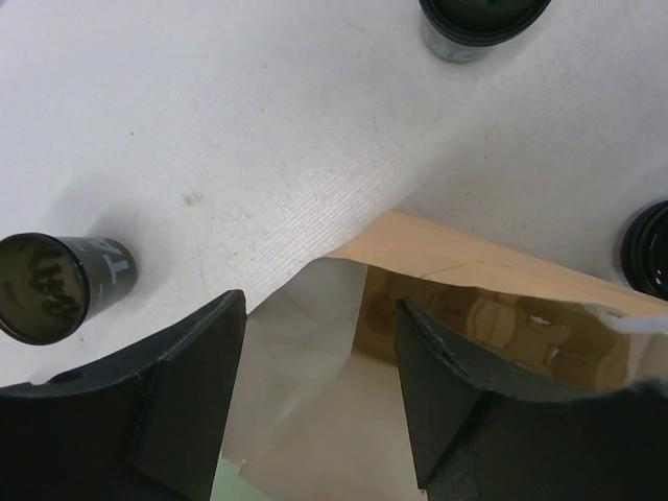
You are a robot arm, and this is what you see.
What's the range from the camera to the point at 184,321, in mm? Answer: 110 mm.
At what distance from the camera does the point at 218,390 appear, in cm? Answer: 11.6 cm.
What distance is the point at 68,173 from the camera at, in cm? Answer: 40.3 cm.
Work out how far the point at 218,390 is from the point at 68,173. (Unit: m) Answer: 0.386 m.
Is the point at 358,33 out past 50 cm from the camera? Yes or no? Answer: No.
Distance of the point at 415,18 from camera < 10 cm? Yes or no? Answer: No.
